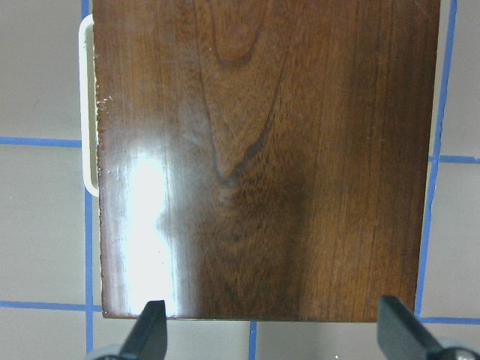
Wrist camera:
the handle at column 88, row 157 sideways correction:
Left: 16.0 centimeters
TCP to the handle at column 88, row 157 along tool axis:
17.8 centimeters
